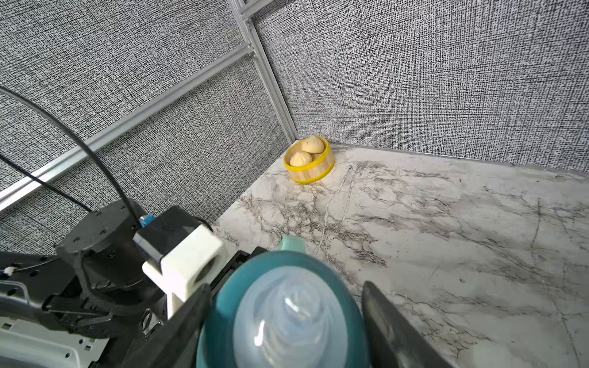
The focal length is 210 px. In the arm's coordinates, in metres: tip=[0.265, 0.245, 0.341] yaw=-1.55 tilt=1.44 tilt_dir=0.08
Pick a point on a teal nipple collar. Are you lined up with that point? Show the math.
Teal nipple collar: pixel (220, 318)
Spot straight below the gripper: (288, 296)
Gap right in the image ≈ -0.018 m
Gap up in the image ≈ -0.015 m
Image right, in the arm's axes = (cos(yaw), sin(yaw)) = (cos(-1.55), sin(-1.55)) = (0.021, -1.000)
Image up, in the arm's axes = (-sin(yaw), cos(yaw)) = (1.000, 0.021)
Move = gap right × image right + gap up × image up = -0.018 × (0.021, -1.000) + (-0.015) × (1.000, 0.021) = (-0.015, 0.018) m
New position = tip + move = (0.265, 0.245) + (-0.015, 0.018) = (0.250, 0.263) m
Length of the move = √((-0.015)² + 0.018²) = 0.023 m
Lined up (within 0.02 m)? 0.023 ≥ 0.02, so no
